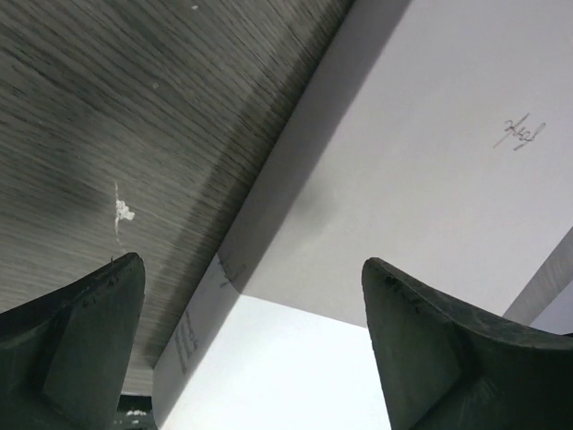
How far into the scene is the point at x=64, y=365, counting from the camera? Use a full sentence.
The point at x=64, y=365 appears at a camera distance of 8.4 cm.

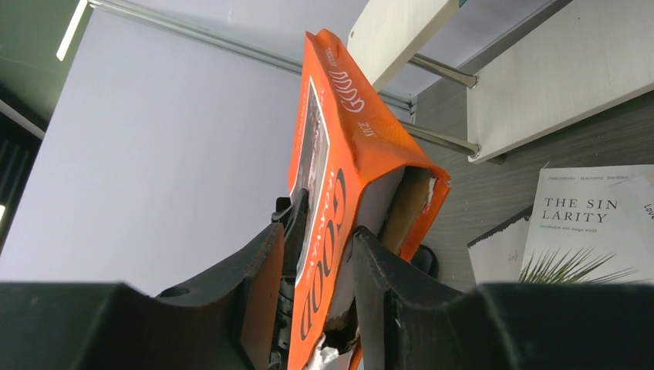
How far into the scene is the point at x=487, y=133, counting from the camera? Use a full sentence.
The point at x=487, y=133 appears at a camera distance of 63.0 cm.

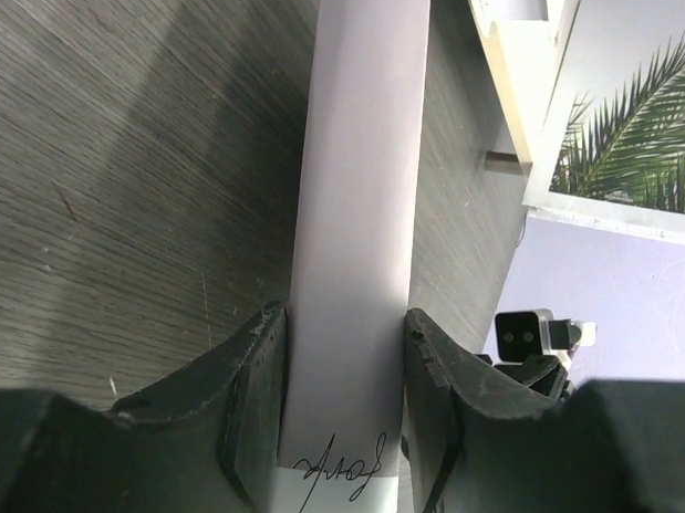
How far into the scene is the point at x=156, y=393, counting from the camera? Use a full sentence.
The point at x=156, y=393 appears at a camera distance of 8.1 cm.

